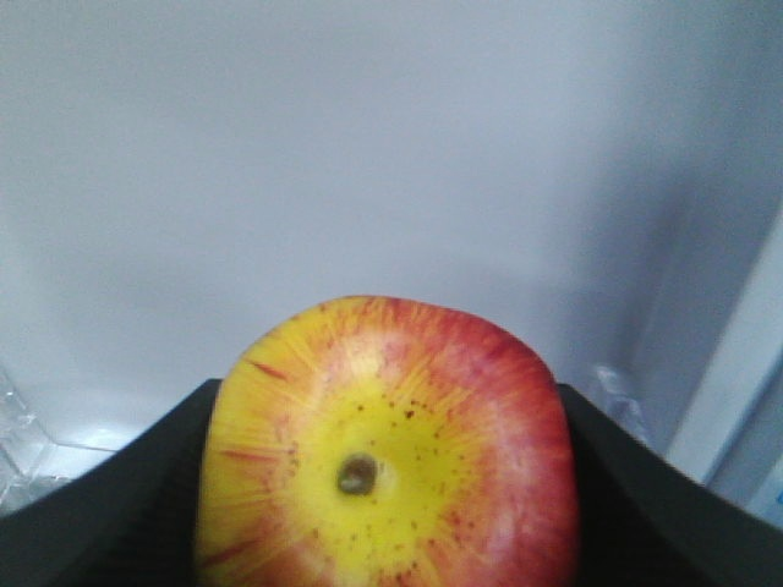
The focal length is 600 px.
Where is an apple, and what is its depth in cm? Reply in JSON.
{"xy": [387, 446], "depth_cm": 9.0}
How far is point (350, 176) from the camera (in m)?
0.20
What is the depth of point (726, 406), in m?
0.26
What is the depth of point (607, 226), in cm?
20.3
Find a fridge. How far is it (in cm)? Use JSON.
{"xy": [556, 170], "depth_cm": 19.5}
